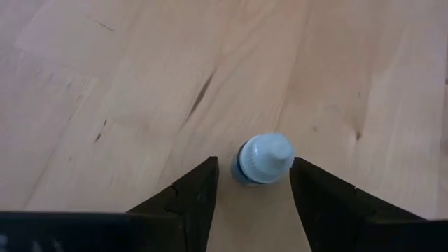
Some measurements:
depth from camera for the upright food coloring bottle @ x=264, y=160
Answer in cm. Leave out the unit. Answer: 7.3
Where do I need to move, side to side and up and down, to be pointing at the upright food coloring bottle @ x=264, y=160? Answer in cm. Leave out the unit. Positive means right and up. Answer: [+0.2, +2.1]
